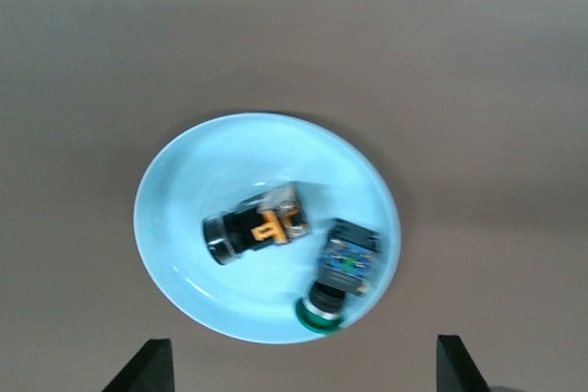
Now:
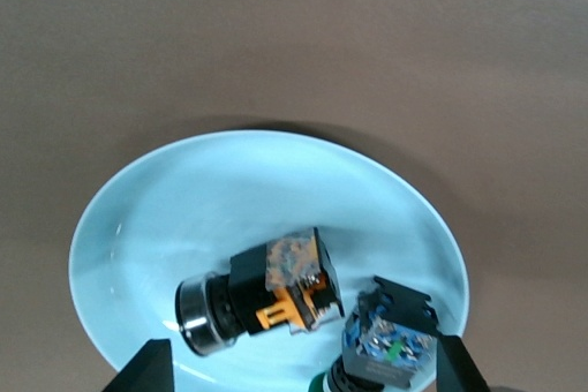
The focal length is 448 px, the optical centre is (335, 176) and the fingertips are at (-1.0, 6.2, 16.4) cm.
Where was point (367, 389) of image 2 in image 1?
[334, 296]
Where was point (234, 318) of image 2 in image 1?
[241, 237]
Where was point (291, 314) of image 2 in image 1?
[276, 231]
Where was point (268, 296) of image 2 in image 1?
[260, 217]
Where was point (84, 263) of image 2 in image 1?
[143, 213]
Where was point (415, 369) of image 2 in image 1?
[364, 278]
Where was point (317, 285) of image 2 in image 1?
[292, 211]
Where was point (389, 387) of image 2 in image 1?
[349, 296]
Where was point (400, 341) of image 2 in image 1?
[353, 257]
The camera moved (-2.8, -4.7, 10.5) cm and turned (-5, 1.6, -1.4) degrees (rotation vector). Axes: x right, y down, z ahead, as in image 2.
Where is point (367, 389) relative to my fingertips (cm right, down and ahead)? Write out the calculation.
In image 1: (334, 296)
Lens distortion: small
With the camera's turn undone = (334, 296) rotated by (5, -1.6, 1.4) degrees = (319, 255)
Shift in y = 255 - 389 = -134 px
Pixels from centre = 255 - 176 = 79 px
Depth = (focal length * move down - pixels from centre * move ahead) / shift = (448 * (-4.7) - 79 * 10.5) / (-134) = (-2105.6 - 829.5) / (-134) = -2935.1 / (-134) = 21.9 cm
Right of the camera = (x - centre x) * depth / focal length = (367 - 335) * 21.9 / 448 = 1.6 cm
Down from the camera = (y - centre y) * depth / focal length = (389 - 176) * 21.9 / 448 = 10.4 cm
From the fingertips = (right, down, depth) - fingertips = (1.6, 10.4, 21.9) - (-1.0, 6.2, 16.4) = (2.6, 4.2, 5.5) cm
Is that point where the fingertips would close? no
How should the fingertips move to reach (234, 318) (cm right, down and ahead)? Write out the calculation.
In image 1: (241, 237)
Lens distortion: small
With the camera's turn undone = (241, 237) rotated by (5, -1.6, 1.4) degrees = (228, 195)
Shift in y = 195 - 318 = -123 px
Pixels from centre = 195 - 176 = 19 px
Depth = (focal length * move down - pixels from centre * move ahead) / shift = (448 * (-4.7) - 19 * 10.5) / (-123) = (-2105.6 - 199.5) / (-123) = -2305.1 / (-123) = 18.7 cm
Right of the camera = (x - centre x) * depth / focal length = (234 - 335) * 18.7 / 448 = -4.2 cm
Down from the camera = (y - centre y) * depth / focal length = (318 - 176) * 18.7 / 448 = 5.9 cm
From the fingertips = (right, down, depth) - fingertips = (-4.2, 5.9, 18.7) - (-1.0, 6.2, 16.4) = (-3.2, -0.3, 2.3) cm
Is that point where the fingertips would close? no
